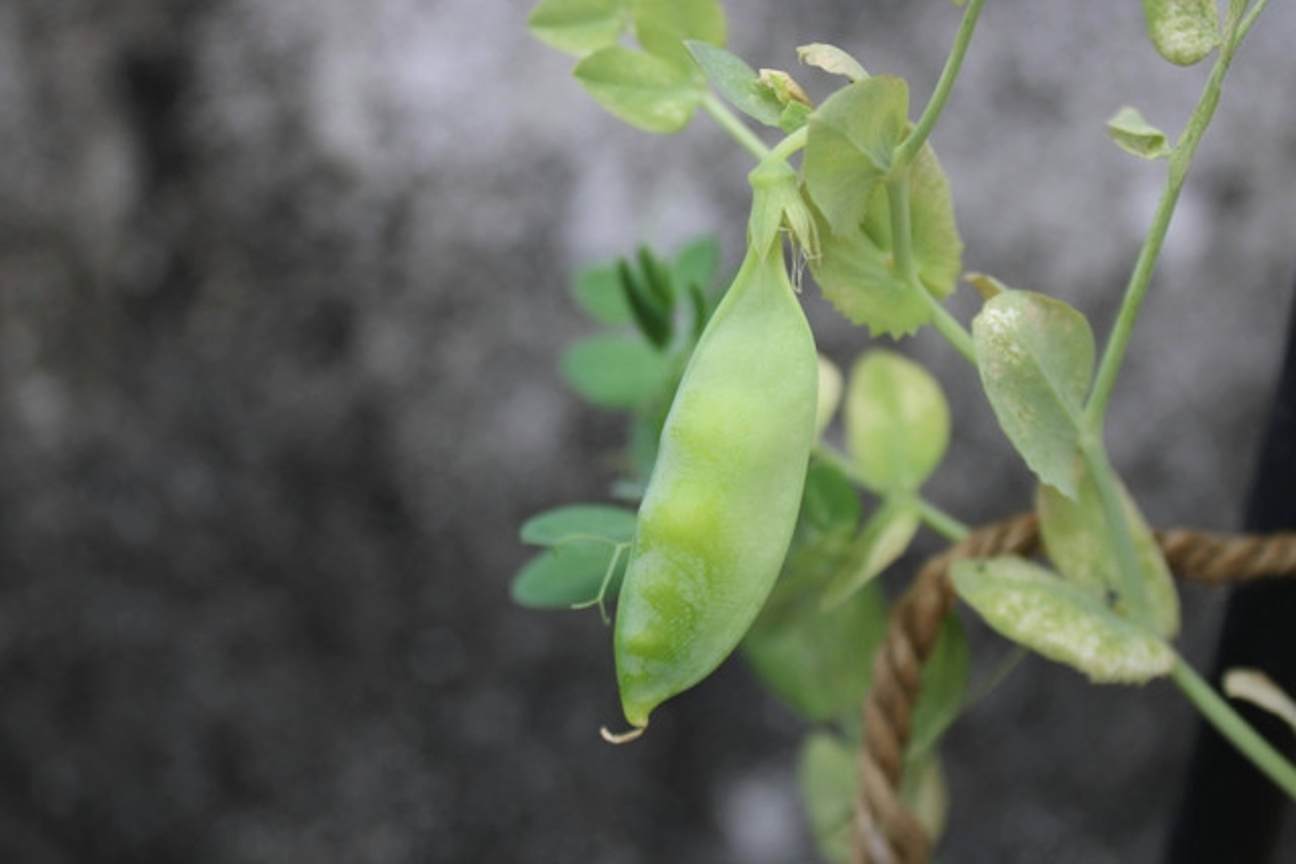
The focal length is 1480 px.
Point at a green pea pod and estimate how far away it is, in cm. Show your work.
Position in the image: (717, 490)
Endpoints: (644, 725), (778, 239)
Span in pixels = √((778 − 644)² + (725 − 239)²) = 504 px
True span ≈ 6.6 cm
Depth = focal length × true span ÷ span in pixels = 1480 × 6.6 ÷ 504 = 19.4 cm
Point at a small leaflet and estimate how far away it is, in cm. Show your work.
Position in the image: (1062, 620)
Endpoints: (954, 567), (1167, 672)
Span in pixels = √((1167 − 954)² + (672 − 567)²) = 237 px
True span ≈ 3.7 cm
Depth = focal length × true span ÷ span in pixels = 1480 × 3.7 ÷ 237 = 23.1 cm
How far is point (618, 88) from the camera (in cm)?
24.1
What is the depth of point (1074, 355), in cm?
22.2
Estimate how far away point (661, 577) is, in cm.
19.5
